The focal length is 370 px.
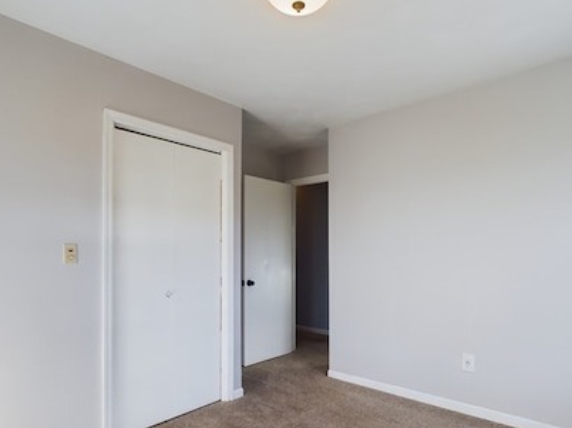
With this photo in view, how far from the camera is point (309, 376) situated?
11.6 feet

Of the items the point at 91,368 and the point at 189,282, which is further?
the point at 189,282

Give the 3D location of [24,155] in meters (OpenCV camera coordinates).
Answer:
(-1.40, -0.31, 1.99)

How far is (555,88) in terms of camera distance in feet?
8.12

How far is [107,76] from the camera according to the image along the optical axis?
7.72 ft

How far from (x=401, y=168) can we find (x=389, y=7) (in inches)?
60.0

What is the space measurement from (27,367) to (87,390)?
1.22 ft

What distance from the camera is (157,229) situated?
262cm

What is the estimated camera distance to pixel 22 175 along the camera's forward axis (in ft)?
6.47

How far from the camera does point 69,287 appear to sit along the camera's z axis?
2099 mm

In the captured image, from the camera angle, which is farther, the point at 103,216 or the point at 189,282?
the point at 189,282

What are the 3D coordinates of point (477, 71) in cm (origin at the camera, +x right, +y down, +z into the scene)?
(131, -98, 261)

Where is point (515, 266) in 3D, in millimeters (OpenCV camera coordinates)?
(1581, 364, 2578)

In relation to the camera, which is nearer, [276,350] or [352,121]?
[352,121]

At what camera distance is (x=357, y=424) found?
2545mm

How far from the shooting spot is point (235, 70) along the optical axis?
101 inches

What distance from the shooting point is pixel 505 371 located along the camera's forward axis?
2575 mm

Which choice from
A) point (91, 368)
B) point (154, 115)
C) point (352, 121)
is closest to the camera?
point (91, 368)

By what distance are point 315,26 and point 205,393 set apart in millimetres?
2663

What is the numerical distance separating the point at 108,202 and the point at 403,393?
2.70 m

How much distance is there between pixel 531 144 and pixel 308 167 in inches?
98.3

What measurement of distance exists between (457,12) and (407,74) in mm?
706

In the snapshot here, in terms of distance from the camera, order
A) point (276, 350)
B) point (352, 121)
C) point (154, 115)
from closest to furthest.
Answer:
point (154, 115)
point (352, 121)
point (276, 350)
